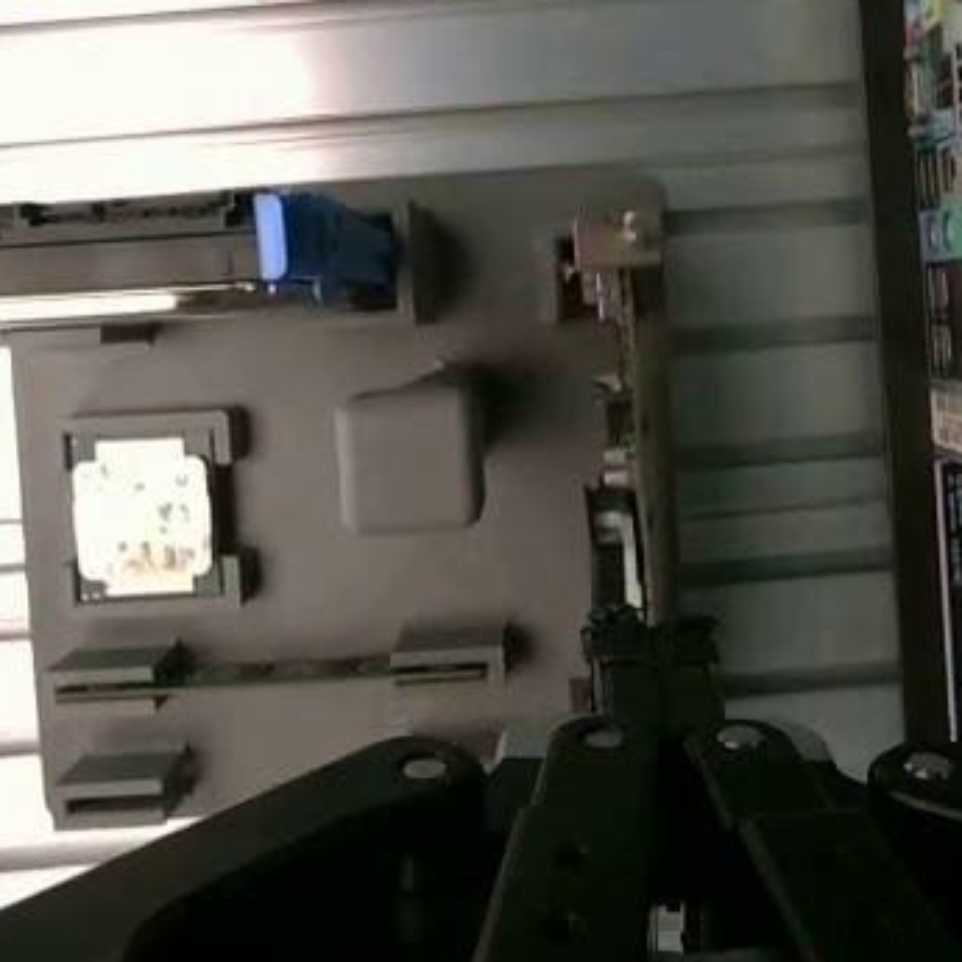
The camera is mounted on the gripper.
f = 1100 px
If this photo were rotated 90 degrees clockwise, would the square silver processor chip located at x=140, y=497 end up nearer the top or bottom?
top
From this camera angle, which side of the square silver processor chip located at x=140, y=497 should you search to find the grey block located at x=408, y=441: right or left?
right
